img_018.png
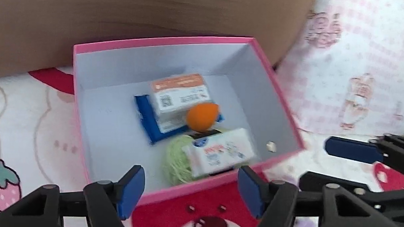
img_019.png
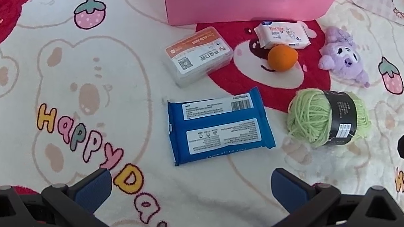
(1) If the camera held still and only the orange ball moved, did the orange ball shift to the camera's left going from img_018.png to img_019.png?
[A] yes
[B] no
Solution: B
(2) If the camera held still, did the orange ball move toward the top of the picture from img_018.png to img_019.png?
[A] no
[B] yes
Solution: B
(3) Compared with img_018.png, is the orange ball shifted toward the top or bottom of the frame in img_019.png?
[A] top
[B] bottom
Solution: A
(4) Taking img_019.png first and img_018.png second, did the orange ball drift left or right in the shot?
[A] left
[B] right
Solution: A
